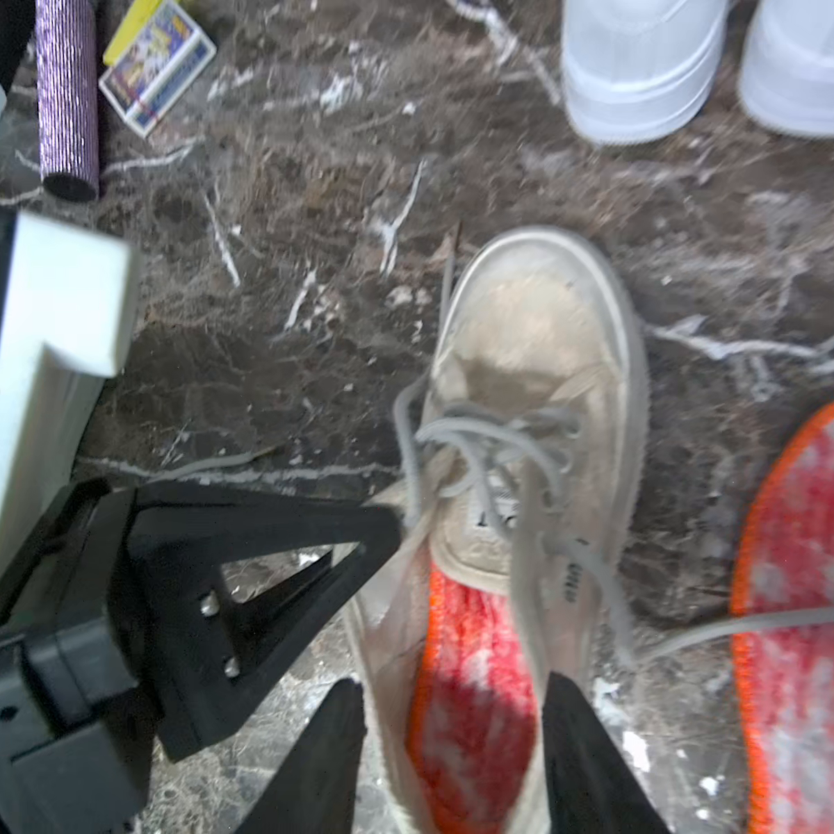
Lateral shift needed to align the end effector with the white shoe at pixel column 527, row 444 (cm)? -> right 2.5 cm
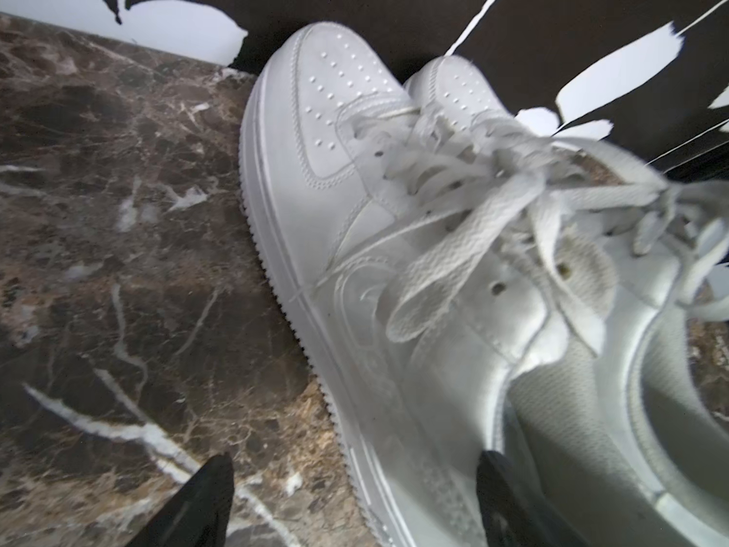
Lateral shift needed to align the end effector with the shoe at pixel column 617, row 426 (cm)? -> right 9.4 cm
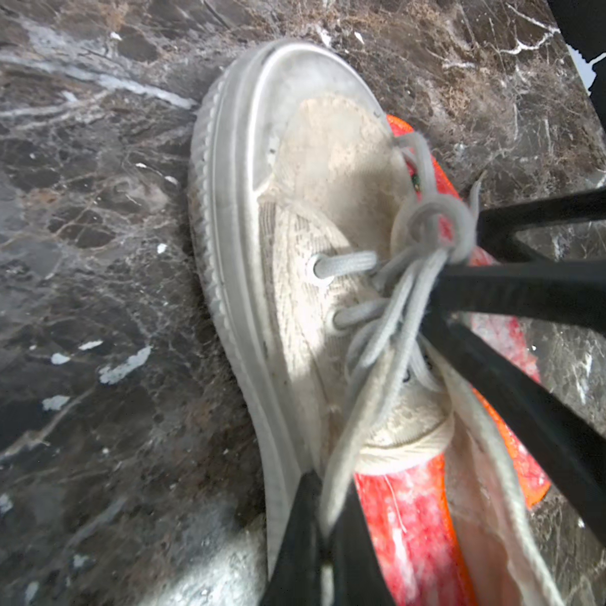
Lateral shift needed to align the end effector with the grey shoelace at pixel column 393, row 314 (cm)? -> right 2.1 cm
